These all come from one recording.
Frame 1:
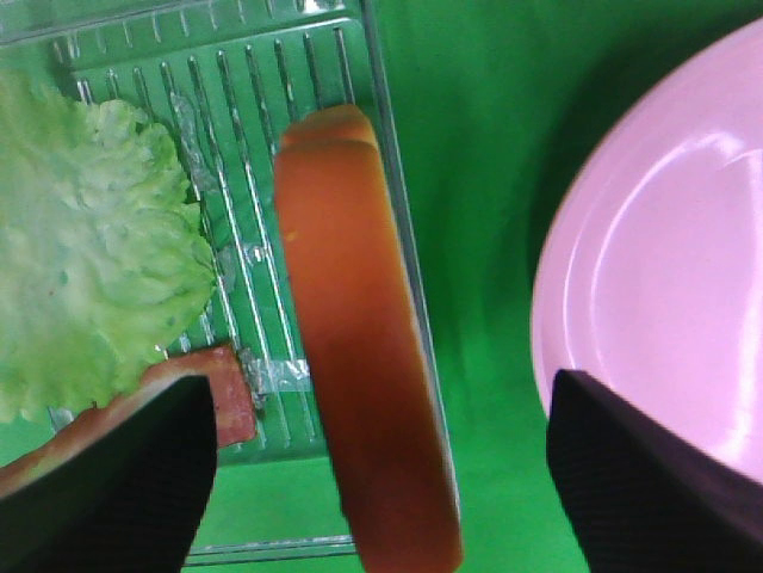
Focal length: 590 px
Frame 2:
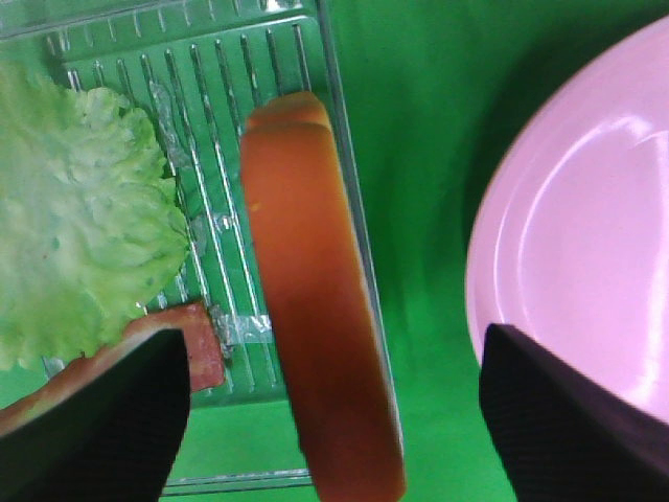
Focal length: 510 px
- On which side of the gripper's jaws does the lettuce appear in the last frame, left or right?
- left
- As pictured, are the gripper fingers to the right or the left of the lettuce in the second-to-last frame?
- right
